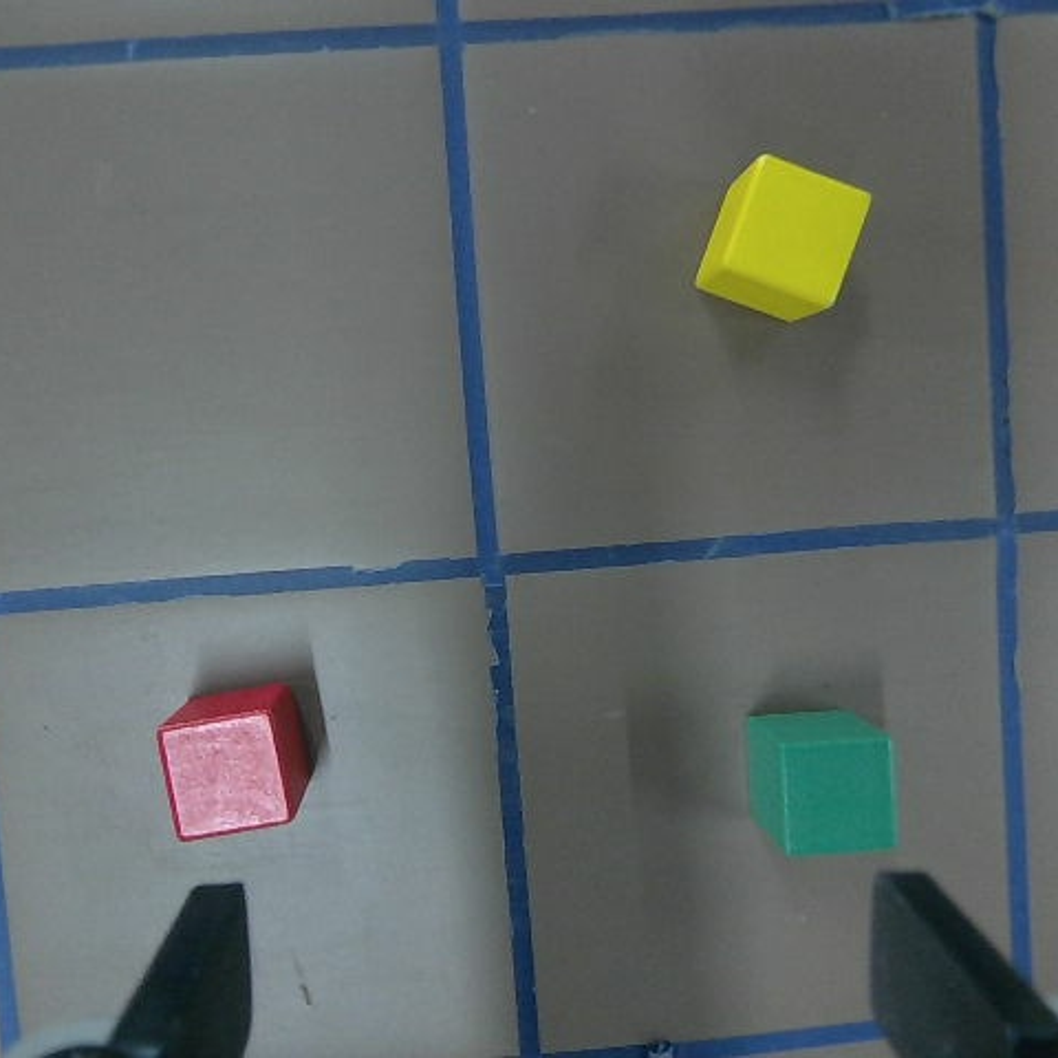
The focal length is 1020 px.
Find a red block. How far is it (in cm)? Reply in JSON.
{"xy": [234, 754], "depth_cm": 41.8}
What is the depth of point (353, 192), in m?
0.455
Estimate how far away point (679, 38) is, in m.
0.457
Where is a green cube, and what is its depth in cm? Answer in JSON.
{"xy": [823, 765], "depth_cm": 43.1}
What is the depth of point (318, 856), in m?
0.476
